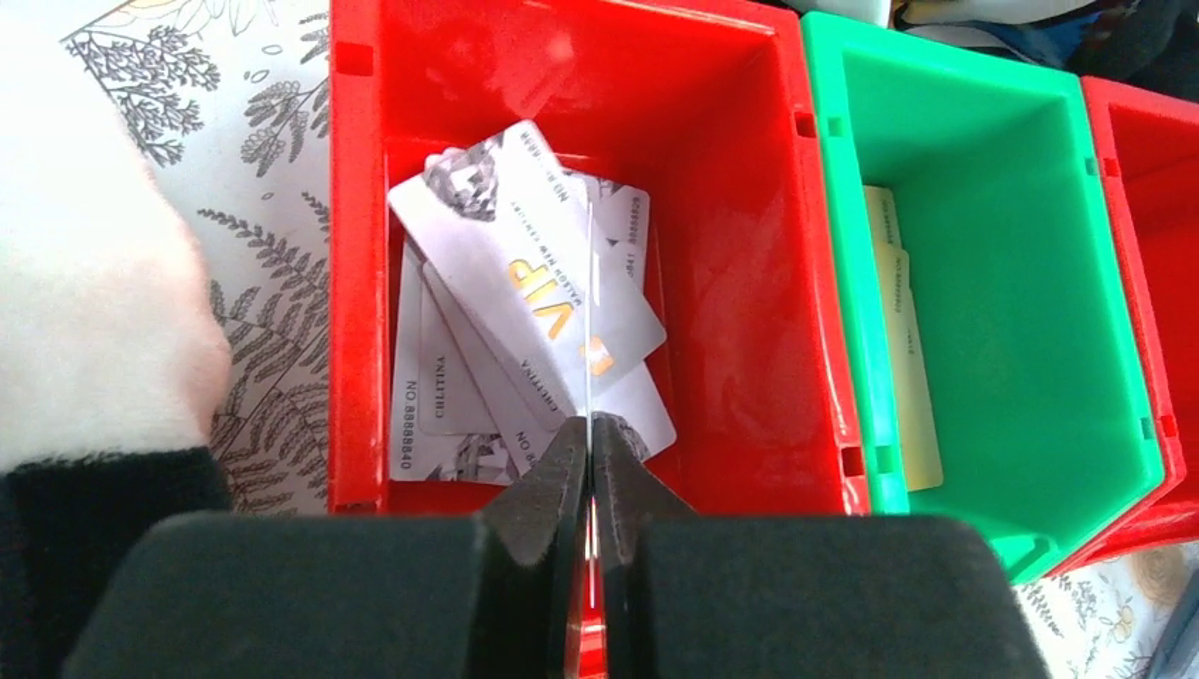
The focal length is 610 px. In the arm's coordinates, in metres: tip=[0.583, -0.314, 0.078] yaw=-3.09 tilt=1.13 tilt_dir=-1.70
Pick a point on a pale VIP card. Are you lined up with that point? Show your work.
Pale VIP card: pixel (526, 437)
Spot straight below the gripper: (537, 438)
Error right in the picture ≈ -0.007 m
Error up in the picture ≈ -0.001 m
Picture right, in the arm's axes = (cos(yaw), sin(yaw)) = (cos(-3.09), sin(-3.09)) = (-0.999, -0.052)
Picture up, in the arm's axes = (-sin(yaw), cos(yaw)) = (0.052, -0.999)
Move = error right × picture right + error up × picture up = -0.007 × (-0.999, -0.052) + (-0.001) × (0.052, -0.999) = (0.007, 0.001) m
New position = tip + move = (0.583, -0.314) + (0.007, 0.001) = (0.590, -0.313) m
Length of the move = √(0.007² + 0.001²) = 0.007 m
Lined up (within 0.02 m)? 0.007 < 0.02, so yes
